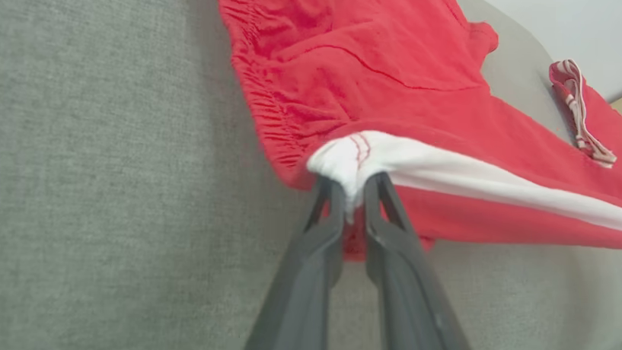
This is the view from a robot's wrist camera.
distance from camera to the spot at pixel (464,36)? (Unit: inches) 12.4
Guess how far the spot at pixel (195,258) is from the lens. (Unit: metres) 0.145
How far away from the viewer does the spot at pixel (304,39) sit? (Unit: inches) 7.2
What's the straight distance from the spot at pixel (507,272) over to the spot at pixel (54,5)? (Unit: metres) 0.283
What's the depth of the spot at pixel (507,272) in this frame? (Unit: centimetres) 24.4
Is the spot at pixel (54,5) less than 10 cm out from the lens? Nope.
